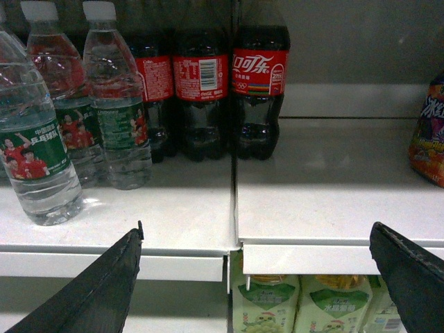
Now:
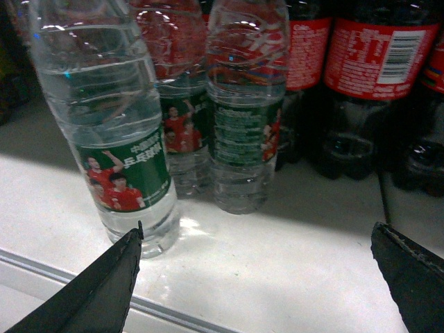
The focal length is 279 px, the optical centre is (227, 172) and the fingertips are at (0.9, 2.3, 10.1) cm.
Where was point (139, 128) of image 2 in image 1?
[39, 118]
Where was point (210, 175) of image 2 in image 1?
[105, 167]
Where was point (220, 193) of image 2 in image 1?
[112, 173]
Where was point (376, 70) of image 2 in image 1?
[197, 82]
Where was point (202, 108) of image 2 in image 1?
[89, 115]
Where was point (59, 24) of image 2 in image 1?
out of view
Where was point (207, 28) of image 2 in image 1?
[82, 65]
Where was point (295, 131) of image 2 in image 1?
[166, 131]
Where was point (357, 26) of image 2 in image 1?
[180, 59]
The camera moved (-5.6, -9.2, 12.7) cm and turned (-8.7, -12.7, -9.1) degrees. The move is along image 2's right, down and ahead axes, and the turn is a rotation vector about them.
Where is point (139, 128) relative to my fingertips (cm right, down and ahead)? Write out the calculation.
In image 1: (39, 118)
Lens distortion: small
Without the rotation = (39, 118) rotated by (8.7, 12.7, 9.1) degrees = (125, 58)
Shift in y = 58 - 128 = -70 px
Pixels from centre = 58 - 172 = -114 px
Depth = (focal length · move down - pixels from centre · move ahead) / shift = (279 · (-9.2) - (-114) · 12.7) / (-70) = (-2566.8 - (-1447.8)) / (-70) = -1119 / (-70) = 16.0 cm
Right of the camera = (x - centre x) · depth / focal length = (139 - 227) · 16.0 / 279 = -5.0 cm
Down from the camera = (y - centre y) · depth / focal length = (128 - 172) · 16.0 / 279 = -2.5 cm
From the fingertips = (right, down, depth) - fingertips = (-5.0, -2.5, 16.0) - (0.9, 2.3, 10.1) = (-5.9, -4.8, 5.9) cm
If I closed now, would that point be between the fingertips? no
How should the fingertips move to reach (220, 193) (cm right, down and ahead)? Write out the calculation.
In image 1: (112, 173)
Lens distortion: small
Without the rotation = (112, 173) rotated by (8.7, 12.7, 9.1) degrees = (182, 119)
Shift in y = 119 - 193 = -74 px
Pixels from centre = 119 - 172 = -53 px
Depth = (focal length · move down - pixels from centre · move ahead) / shift = (279 · (-9.2) - (-53) · 12.7) / (-74) = (-2566.8 - (-673.1)) / (-74) = -1893.7 / (-74) = 25.6 cm
Right of the camera = (x - centre x) · depth / focal length = (220 - 227) · 25.6 / 279 = -0.6 cm
Down from the camera = (y - centre y) · depth / focal length = (193 - 172) · 25.6 / 279 = 1.9 cm
From the fingertips = (right, down, depth) - fingertips = (-0.6, 1.9, 25.6) - (0.9, 2.3, 10.1) = (-1.5, -0.4, 15.5) cm
If I closed now, would that point be between the fingertips? no
